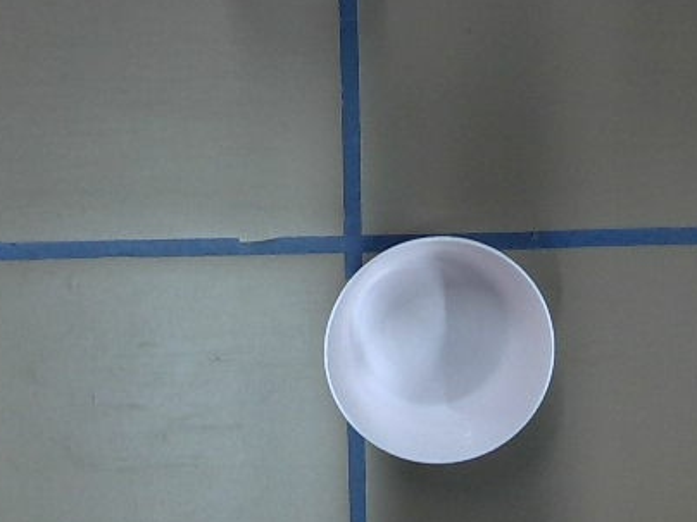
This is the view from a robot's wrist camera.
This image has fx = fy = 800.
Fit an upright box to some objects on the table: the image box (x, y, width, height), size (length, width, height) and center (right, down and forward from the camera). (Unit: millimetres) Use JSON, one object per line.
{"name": "white bowl", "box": [324, 236, 230, 227], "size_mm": [118, 115, 41], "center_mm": [48, 46, 438]}

